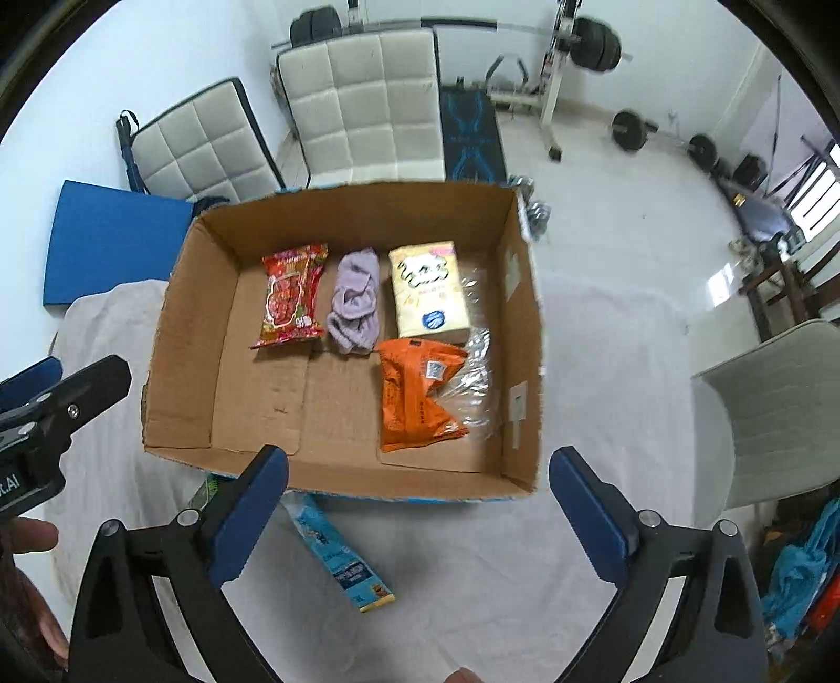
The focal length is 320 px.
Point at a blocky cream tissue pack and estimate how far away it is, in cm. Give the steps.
Pixel: (428, 289)
Edges: (394, 294), (461, 285)
Span in the image = √((461 − 394)² + (294 − 285)²) = 68 px
Actual span ≈ 6.6 cm
Depth = focal length × actual span ÷ span in the image = 320 × 6.6 ÷ 68 = 31.1 cm
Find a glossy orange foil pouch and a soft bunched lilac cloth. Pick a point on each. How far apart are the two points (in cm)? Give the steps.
Glossy orange foil pouch: at (415, 402), depth ≈ 28.1 cm
Soft bunched lilac cloth: at (355, 302), depth ≈ 31.8 cm
Offset across the image ≈ 11.2 cm
Depth offset = 31.8 − 28.1 = 3.7 cm
Straight-line distance = √(offset across the image² + depth offset²) = √(11.2² + 3.7²) = 11.8 cm
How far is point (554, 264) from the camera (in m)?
1.261
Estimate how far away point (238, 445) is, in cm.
31.9
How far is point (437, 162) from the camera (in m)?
0.901
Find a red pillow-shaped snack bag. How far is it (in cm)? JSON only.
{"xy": [292, 297], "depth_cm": 33.3}
